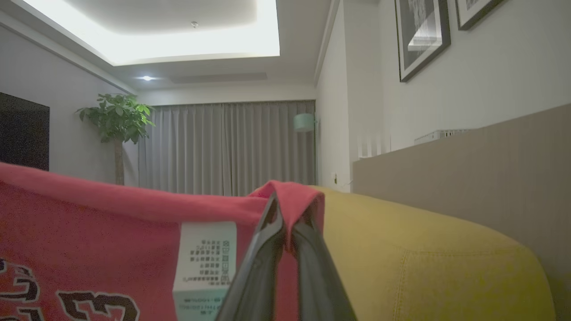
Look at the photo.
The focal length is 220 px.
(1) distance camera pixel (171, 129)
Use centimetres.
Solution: 365
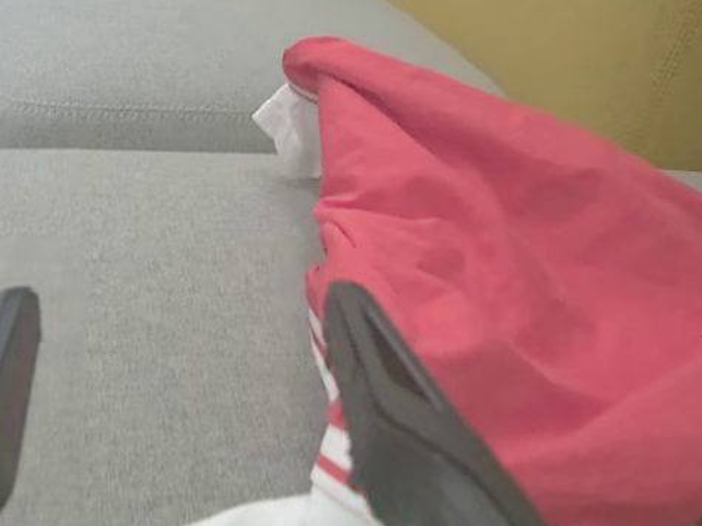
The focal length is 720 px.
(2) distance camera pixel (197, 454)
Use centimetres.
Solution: 24
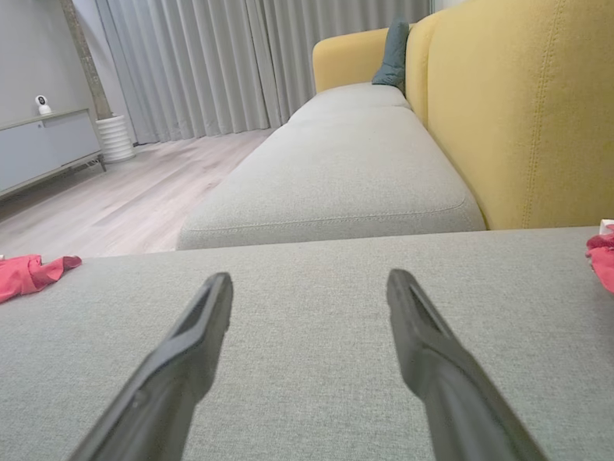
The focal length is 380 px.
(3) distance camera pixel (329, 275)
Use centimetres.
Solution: 38
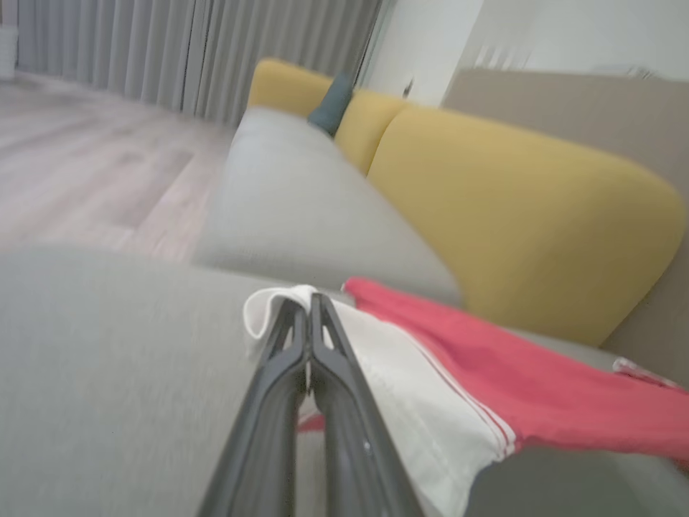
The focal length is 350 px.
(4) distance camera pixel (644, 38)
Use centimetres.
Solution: 120
